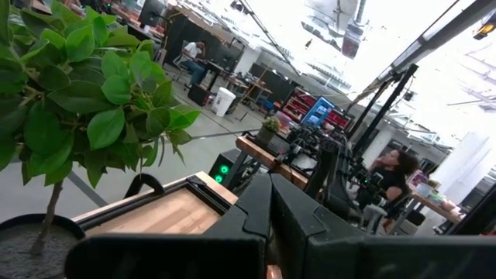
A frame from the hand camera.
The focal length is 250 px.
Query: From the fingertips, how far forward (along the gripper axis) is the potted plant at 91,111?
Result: 11.0 cm.
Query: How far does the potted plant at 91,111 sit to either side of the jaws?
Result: 14.5 cm left.
